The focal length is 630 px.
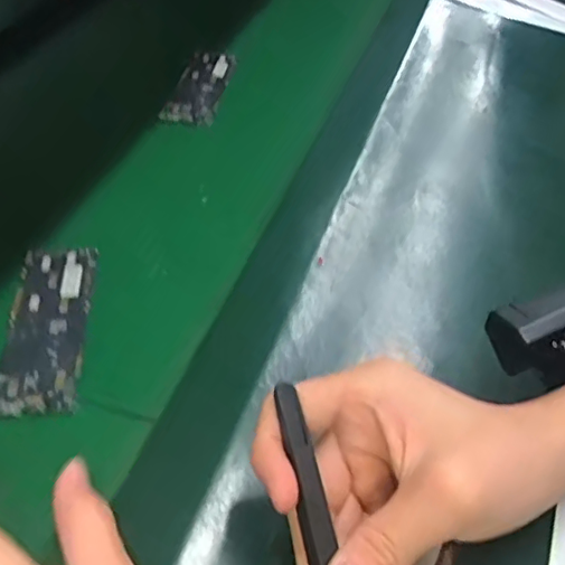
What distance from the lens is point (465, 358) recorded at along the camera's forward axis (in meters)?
0.38

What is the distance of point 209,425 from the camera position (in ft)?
1.09

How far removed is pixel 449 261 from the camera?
43.0 centimetres

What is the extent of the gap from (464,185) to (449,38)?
24.0 centimetres

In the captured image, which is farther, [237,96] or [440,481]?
[237,96]

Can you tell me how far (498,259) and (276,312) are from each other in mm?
172

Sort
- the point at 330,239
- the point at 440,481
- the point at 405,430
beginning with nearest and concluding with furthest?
the point at 440,481 < the point at 405,430 < the point at 330,239

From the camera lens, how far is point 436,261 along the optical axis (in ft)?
1.41

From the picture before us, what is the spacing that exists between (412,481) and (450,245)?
242 millimetres

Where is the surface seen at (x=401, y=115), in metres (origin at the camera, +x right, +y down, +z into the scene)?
(0.103, -0.144, 0.536)

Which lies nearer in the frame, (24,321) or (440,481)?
(440,481)

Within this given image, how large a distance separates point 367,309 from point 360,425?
0.14m

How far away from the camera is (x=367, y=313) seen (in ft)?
1.28

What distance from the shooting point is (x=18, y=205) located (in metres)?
0.86

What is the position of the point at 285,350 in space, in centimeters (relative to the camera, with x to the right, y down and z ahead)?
(0.3, 3.9, 36.5)

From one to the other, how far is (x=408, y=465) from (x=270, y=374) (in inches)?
4.86

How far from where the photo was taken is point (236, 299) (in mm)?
374

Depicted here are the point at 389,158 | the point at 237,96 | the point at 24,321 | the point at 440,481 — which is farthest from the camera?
the point at 237,96

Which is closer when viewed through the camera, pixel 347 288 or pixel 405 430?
pixel 405 430

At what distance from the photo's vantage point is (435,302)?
40.0 cm

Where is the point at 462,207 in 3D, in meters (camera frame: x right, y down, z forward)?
(0.138, -0.057, 0.472)

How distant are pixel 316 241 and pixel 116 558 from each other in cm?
24.7

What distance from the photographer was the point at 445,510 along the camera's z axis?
22.3cm
